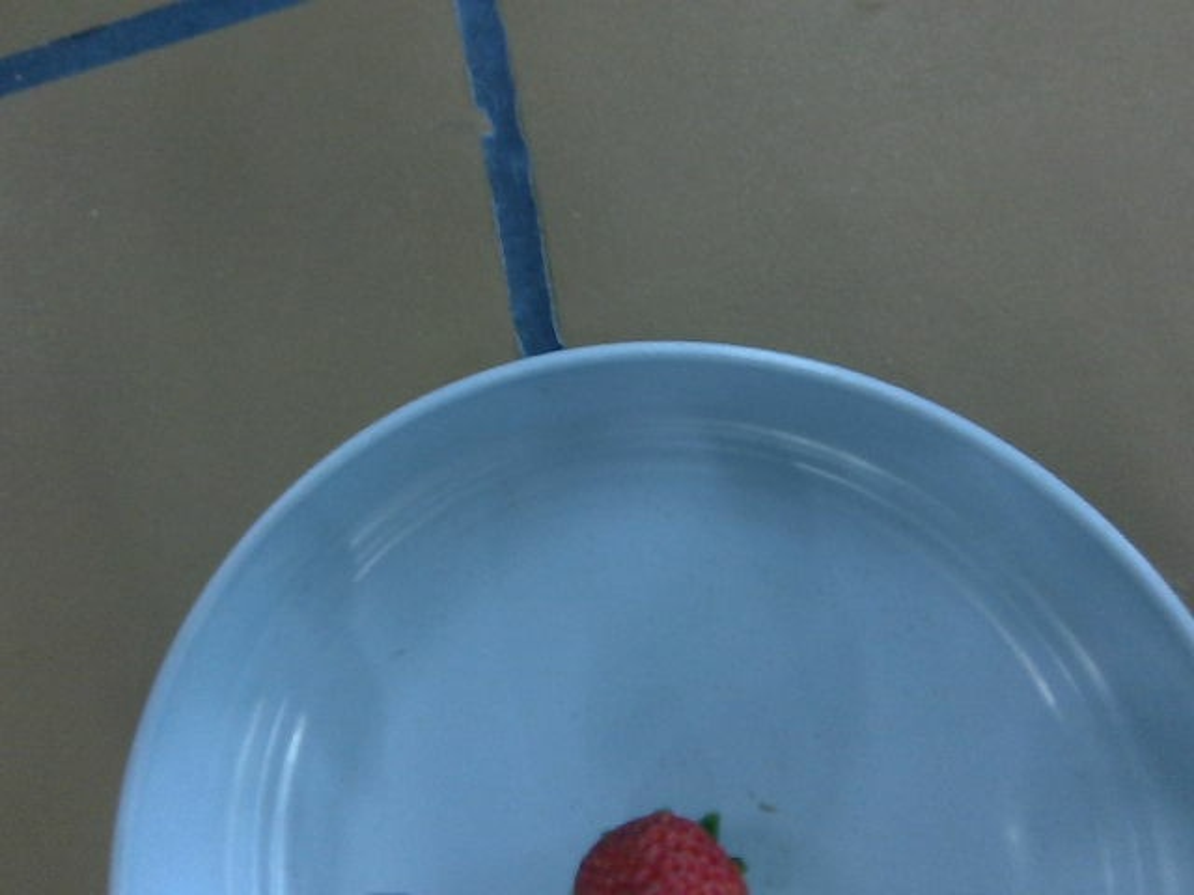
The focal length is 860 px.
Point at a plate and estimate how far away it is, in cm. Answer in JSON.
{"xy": [610, 582], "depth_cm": 16.9}
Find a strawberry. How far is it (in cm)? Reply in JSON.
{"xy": [661, 853], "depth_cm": 15.5}
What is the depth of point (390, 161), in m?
0.19
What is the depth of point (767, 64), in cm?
17.7
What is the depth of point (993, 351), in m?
0.17
